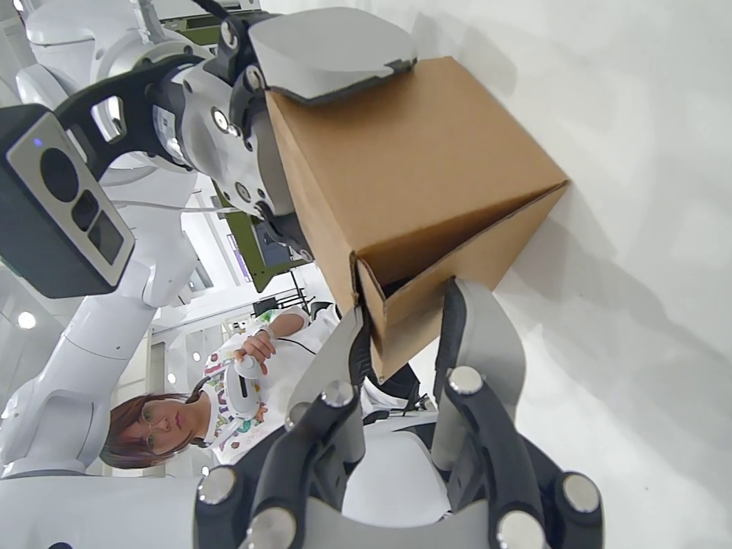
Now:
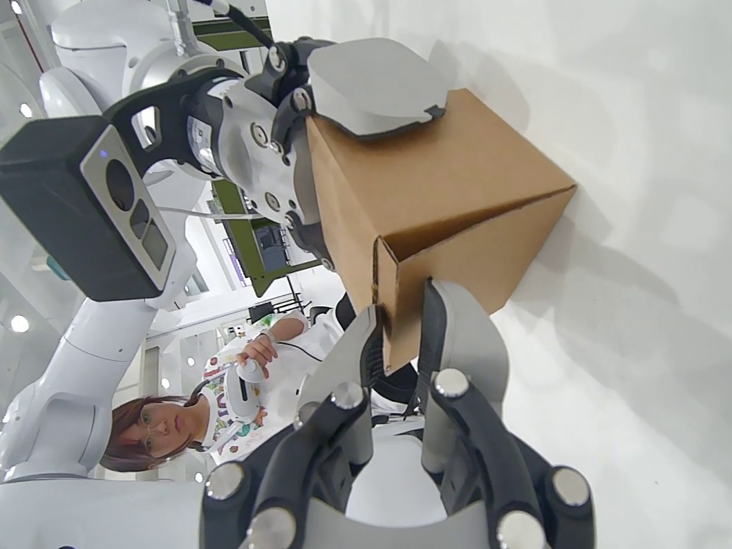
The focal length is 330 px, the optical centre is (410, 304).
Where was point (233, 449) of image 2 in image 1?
[235, 445]
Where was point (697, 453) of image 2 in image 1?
[685, 467]
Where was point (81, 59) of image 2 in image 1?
[54, 55]
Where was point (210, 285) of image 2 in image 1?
[215, 280]
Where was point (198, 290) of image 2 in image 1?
[203, 286]
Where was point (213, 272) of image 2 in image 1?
[217, 267]
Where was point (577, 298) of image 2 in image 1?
[563, 300]
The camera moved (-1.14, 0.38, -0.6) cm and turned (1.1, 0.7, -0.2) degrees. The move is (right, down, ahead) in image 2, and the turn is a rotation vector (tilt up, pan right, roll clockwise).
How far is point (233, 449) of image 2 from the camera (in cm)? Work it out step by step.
Match in image 1: (235, 445)
Lens distortion: small
Without the rotation = (235, 445) rotated by (-1.1, -0.7, 0.2) degrees = (228, 453)
Disparity in x = 228 - 233 = -5 px, too small to triangulate
Depth: about 87.8 cm
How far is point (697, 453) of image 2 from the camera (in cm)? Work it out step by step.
Match in image 1: (685, 467)
Lens distortion: too large to triangulate
Depth: about 11.0 cm
